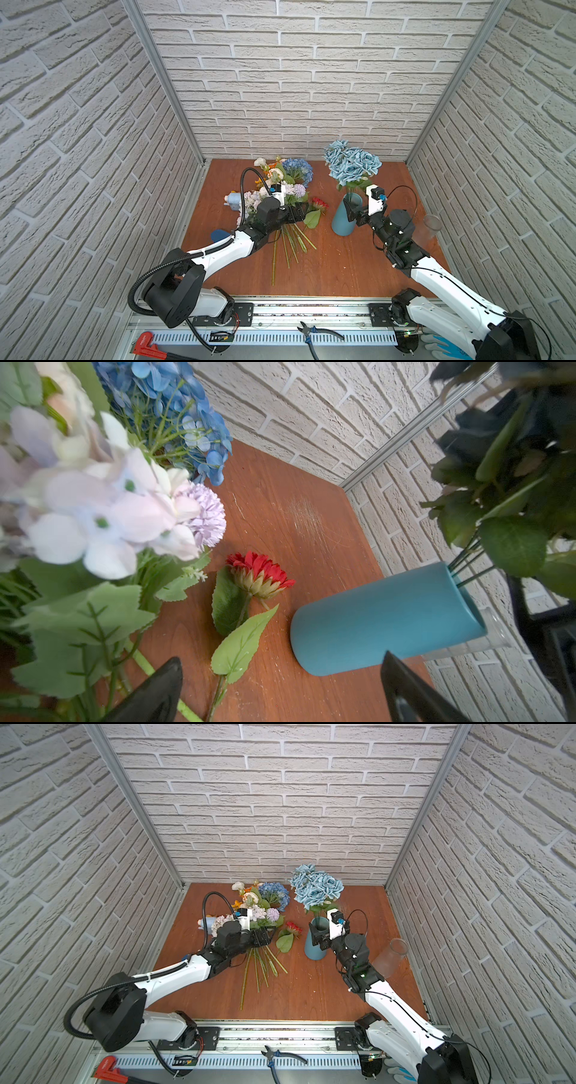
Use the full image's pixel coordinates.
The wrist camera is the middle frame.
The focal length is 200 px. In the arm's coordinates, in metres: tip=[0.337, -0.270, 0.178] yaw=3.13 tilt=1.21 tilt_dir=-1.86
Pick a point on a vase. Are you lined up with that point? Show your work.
Vase: pixel (383, 620)
Going straight down, the gripper lands at: (179, 694)
Gap right in the picture ≈ 0.153 m
Gap up in the picture ≈ 0.058 m
Picture right, in the arm's axes = (cos(yaw), sin(yaw)) = (cos(3.13), sin(3.13)) = (-1.000, 0.012)
Picture up, in the arm's axes = (-sin(yaw), cos(yaw)) = (-0.012, -1.000)
Move = gap right × picture right + gap up × picture up = 0.153 × (-1.000, 0.012) + 0.058 × (-0.012, -1.000) = (-0.154, -0.056) m
New position = tip + move = (0.337, -0.270) + (-0.154, -0.056) = (0.183, -0.326) m
Distance to move = √((-0.154)² + (-0.056)²) = 0.164 m
Lined up (within 0.02 m)? 0.164 ≥ 0.02, so no
